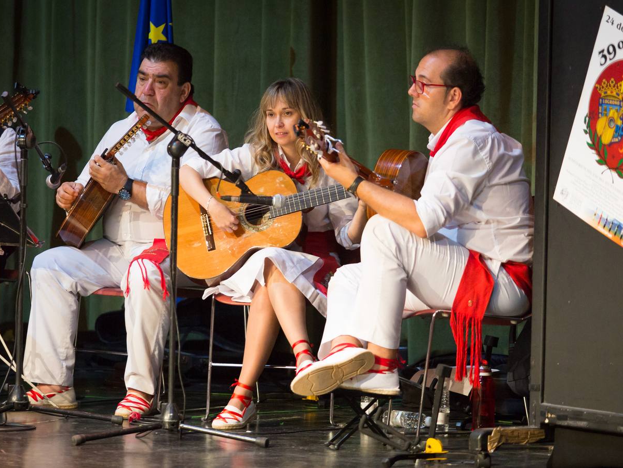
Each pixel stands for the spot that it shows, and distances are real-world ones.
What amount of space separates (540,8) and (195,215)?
2.51m

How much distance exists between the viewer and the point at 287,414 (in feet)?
24.9

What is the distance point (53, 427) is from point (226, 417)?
66 cm

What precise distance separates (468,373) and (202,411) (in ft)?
4.39

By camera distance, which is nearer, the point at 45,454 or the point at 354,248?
the point at 45,454

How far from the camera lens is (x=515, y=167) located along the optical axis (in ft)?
20.5

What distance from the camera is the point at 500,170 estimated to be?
20.2 feet

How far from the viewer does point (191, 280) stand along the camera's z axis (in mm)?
7369

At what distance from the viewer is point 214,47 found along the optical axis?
10.6 metres

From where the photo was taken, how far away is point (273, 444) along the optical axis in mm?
6116

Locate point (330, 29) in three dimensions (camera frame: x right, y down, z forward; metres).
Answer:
(0.11, -1.11, 9.85)

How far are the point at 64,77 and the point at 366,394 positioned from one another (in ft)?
21.2

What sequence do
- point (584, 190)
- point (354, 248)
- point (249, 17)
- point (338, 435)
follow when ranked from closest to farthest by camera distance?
point (584, 190)
point (338, 435)
point (354, 248)
point (249, 17)

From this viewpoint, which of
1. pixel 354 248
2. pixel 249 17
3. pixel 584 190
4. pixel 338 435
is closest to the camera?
pixel 584 190

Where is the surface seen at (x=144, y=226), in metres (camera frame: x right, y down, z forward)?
(-0.74, -0.03, 8.03)

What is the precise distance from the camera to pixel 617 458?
194 inches

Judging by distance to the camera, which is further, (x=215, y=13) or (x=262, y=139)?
(x=215, y=13)

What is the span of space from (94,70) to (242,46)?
1385 mm

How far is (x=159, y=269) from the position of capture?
7332mm

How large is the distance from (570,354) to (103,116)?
21.2 feet

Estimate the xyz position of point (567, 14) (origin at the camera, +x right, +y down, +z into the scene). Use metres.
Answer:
(0.72, -0.61, 5.09)

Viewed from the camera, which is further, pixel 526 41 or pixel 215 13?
pixel 215 13

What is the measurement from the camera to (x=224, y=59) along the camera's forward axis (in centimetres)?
1029
